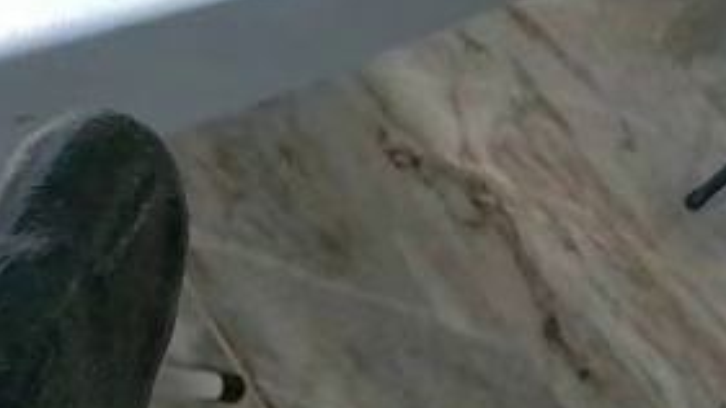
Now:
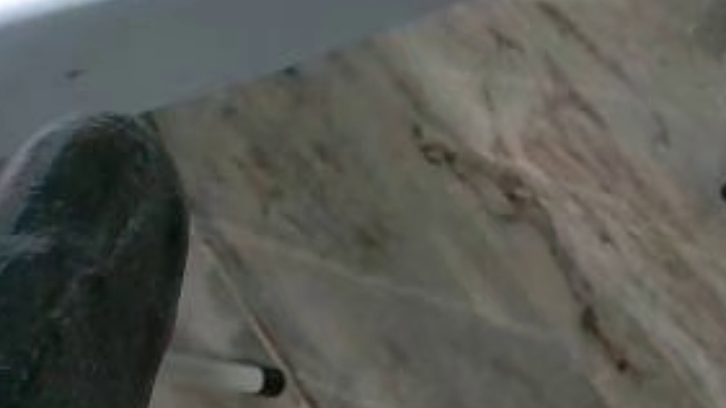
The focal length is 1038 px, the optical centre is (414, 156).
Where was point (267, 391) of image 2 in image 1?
[226, 397]
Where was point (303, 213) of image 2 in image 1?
[266, 216]
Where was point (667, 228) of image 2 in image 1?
[631, 236]
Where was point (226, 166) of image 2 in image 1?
[188, 167]
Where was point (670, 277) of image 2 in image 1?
[633, 285]
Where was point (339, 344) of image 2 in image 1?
[300, 350]
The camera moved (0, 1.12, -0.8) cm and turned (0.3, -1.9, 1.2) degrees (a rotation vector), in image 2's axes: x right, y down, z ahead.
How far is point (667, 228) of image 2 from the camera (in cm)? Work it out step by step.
In image 1: (631, 236)
Lens distortion: small
With the camera's turn undone = (631, 236) rotated by (-0.3, 1.9, -1.2) degrees = (669, 237)
Shift in y = 237 − 228 = 9 px, too small to triangulate
Depth ≈ 123.0 cm
